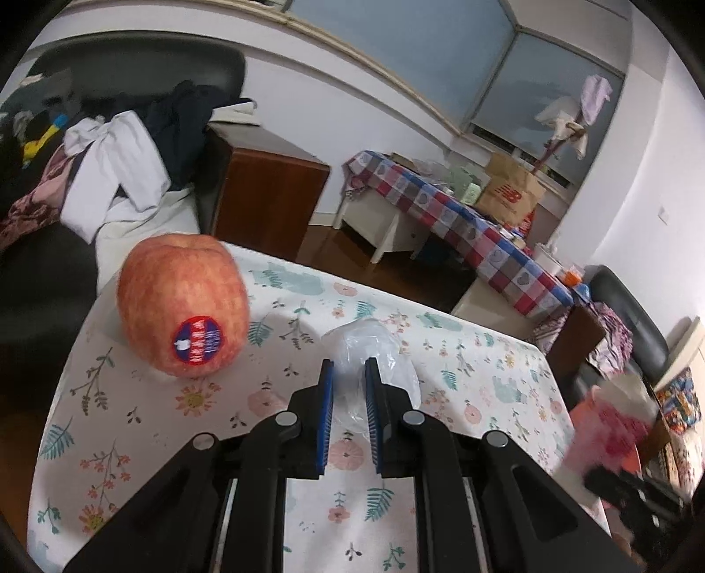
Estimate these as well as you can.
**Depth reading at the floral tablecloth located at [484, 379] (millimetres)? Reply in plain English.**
The floral tablecloth located at [484, 379] appears at a camera distance of 257 mm.

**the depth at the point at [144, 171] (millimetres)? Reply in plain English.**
Relative to the camera, the point at [144, 171] sits at a depth of 313 mm.

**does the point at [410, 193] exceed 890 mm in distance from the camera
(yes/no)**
yes

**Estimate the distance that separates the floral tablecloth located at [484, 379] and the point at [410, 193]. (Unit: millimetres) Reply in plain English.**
A string stretched from the floral tablecloth located at [484, 379] to the point at [410, 193] would measure 1151 mm.

